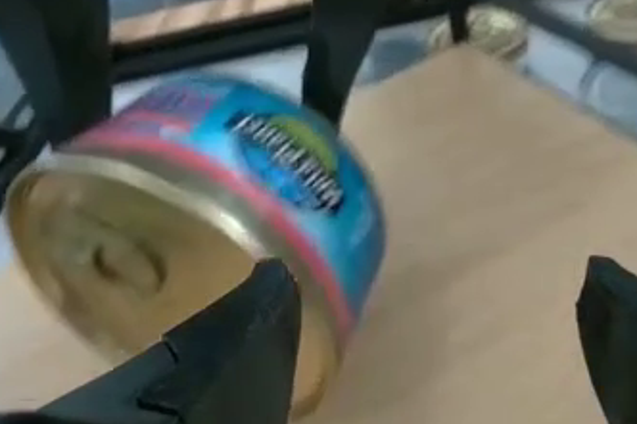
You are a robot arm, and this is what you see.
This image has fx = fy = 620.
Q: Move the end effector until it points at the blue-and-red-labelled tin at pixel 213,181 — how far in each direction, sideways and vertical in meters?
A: 0.04 m to the left and 0.02 m up
